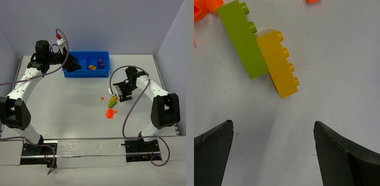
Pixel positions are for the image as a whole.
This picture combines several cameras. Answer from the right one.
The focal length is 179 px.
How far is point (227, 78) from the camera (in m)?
0.19
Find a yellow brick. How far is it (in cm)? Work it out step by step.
Pixel: (277, 62)
Endpoints: (267, 66), (286, 59)
Apparent size = √((286 − 267)² + (66 − 59)²) = 20 px
Real size ≈ 1.9 cm
Depth = focal length × real size / apparent size = 179 × 1.9 / 20 = 17.0 cm
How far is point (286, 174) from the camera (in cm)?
27.6
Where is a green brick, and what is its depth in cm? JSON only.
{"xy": [244, 39], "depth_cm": 15.0}
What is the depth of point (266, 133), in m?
0.23
